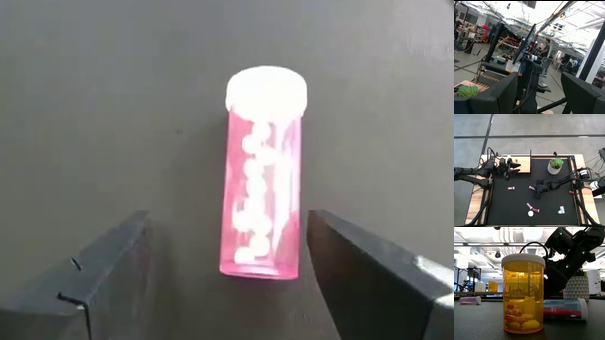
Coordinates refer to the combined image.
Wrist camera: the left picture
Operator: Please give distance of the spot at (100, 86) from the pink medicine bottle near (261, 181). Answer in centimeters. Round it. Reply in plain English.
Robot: From the spot at (100, 86) to the pink medicine bottle near (261, 181) it is 8 cm.
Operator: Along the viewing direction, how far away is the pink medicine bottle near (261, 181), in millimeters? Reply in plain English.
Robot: Measured from the camera, the pink medicine bottle near (261, 181) is 105 mm away.
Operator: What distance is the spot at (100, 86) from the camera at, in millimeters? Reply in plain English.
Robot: Along the camera's viewing axis, the spot at (100, 86) is 139 mm out.
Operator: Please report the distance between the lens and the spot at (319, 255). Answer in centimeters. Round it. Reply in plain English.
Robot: The distance from the camera to the spot at (319, 255) is 10 cm.
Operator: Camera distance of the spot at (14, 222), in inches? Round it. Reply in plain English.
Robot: The distance between the lens and the spot at (14, 222) is 5 in.
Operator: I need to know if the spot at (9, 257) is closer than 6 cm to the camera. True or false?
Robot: false
